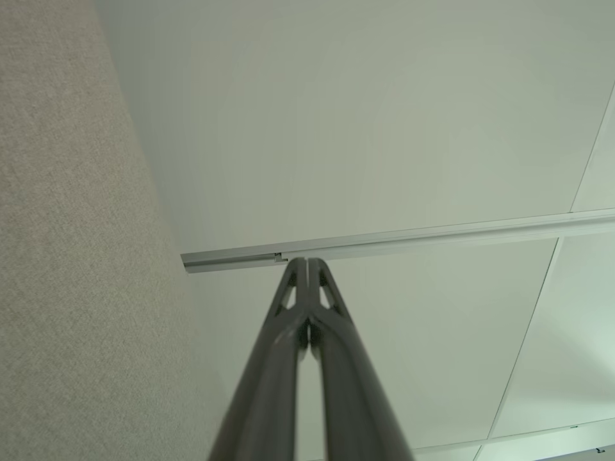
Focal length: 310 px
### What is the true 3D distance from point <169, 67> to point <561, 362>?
~1533 mm

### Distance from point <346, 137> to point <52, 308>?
I'd say 594 mm.

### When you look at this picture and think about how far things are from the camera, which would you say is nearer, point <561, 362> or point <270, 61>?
I'd say point <270, 61>.

